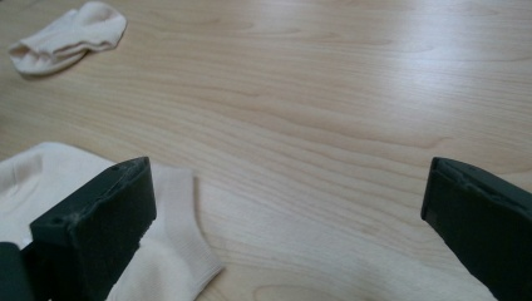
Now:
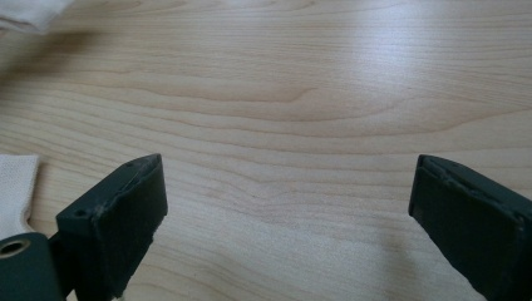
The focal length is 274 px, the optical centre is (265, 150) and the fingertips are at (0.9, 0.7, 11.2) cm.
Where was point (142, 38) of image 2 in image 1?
[263, 62]
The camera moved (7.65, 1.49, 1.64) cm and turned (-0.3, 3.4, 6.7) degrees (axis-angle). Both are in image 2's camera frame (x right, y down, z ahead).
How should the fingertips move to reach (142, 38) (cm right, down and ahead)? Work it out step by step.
In image 1: (263, 62)
Lens distortion: small
With the camera's turn undone = (263, 62) rotated by (0.3, -3.4, -6.7) degrees = (236, 62)
Parallax in x = 236 - 142 = 94 px
Pixels from centre = 236 - 265 = -29 px
Depth = (focal length * move right - pixels from centre * move ahead) / parallax = (274 * 7.65 - (-29) * 1.64) / 94 = (2096.1 - (-47.56)) / 94 = 2143.66 / 94 = 22.8 cm
Right of the camera ≈ -10.4 cm
Down from the camera ≈ -9.5 cm
From the fingertips = (right, down, depth) - fingertips = (-10.4, -9.5, 22.8) - (0.9, 0.7, 11.2) = (-11.3, -10.2, 11.6) cm
Between the fingers? no
